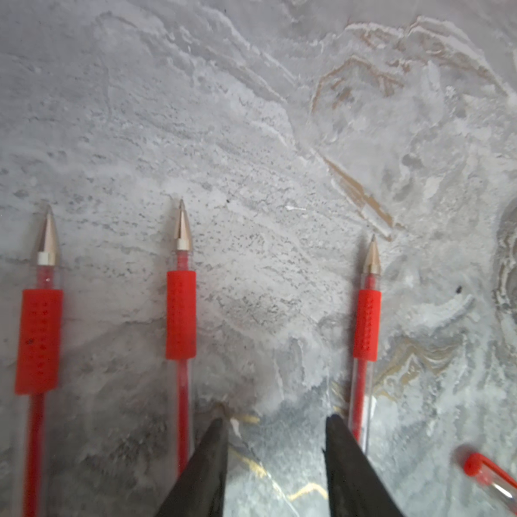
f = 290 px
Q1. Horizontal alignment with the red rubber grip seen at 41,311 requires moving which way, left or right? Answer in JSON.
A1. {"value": "left"}

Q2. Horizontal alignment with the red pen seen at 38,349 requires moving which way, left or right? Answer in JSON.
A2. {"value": "left"}

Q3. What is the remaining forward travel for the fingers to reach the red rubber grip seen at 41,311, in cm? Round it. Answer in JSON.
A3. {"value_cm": 1}

